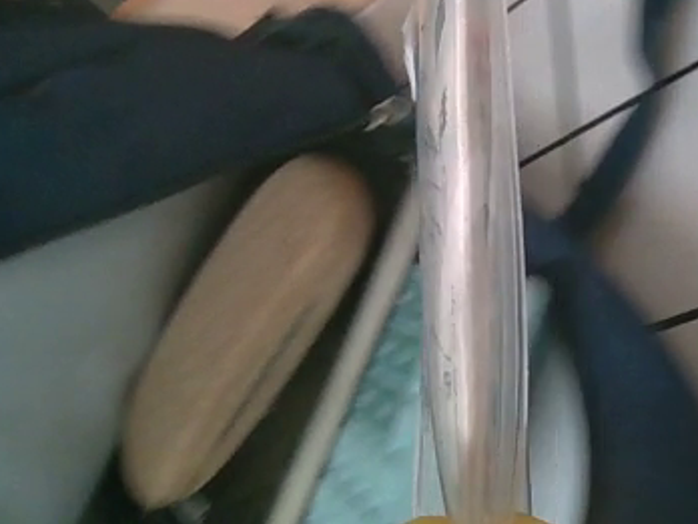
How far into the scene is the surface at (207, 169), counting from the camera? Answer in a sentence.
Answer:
The z-distance from the camera to the surface at (207, 169) is 0.266 m.
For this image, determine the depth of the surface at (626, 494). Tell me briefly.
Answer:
The surface at (626, 494) sits 0.209 m from the camera.
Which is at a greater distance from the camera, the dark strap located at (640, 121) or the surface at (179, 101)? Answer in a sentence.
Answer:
For the dark strap located at (640, 121) versus the surface at (179, 101), the deeper object is the dark strap located at (640, 121).
